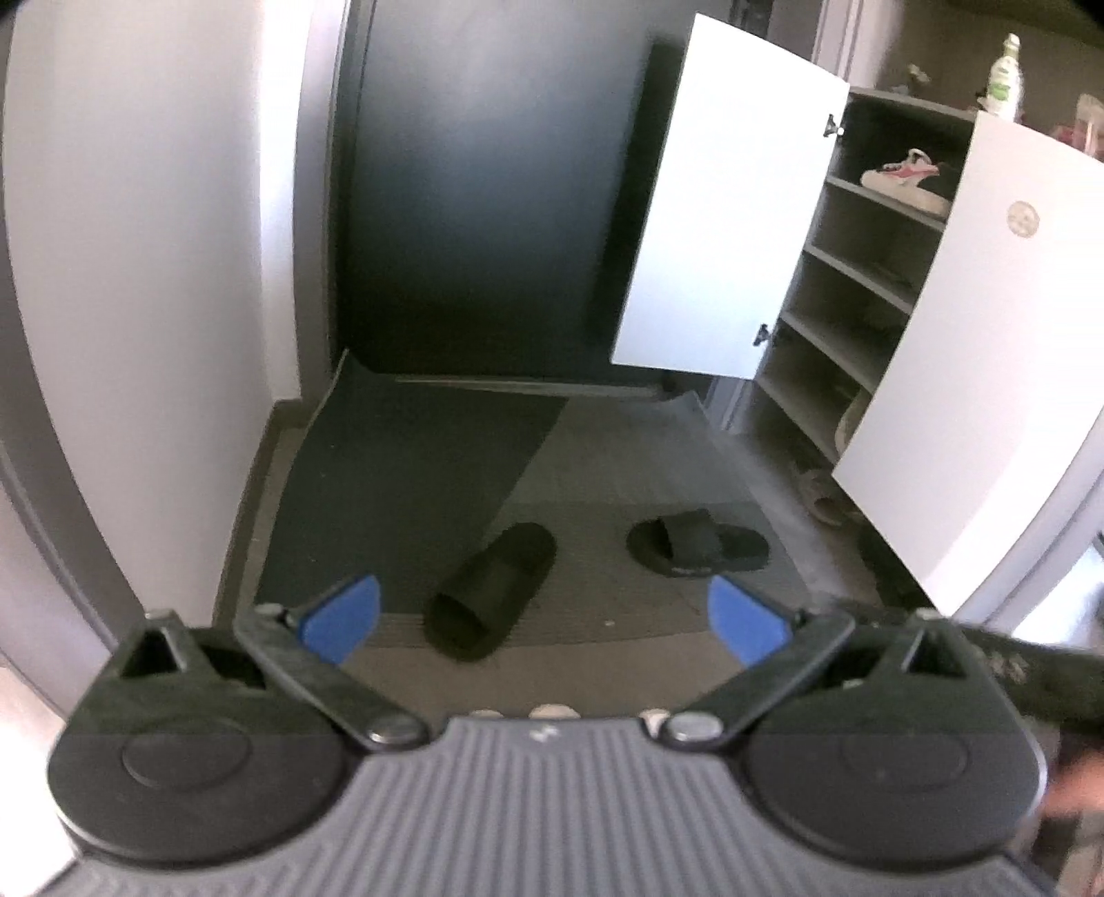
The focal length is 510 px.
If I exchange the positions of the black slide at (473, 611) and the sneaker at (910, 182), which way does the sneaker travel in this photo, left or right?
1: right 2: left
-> 2
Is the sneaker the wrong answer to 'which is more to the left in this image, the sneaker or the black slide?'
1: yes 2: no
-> 1
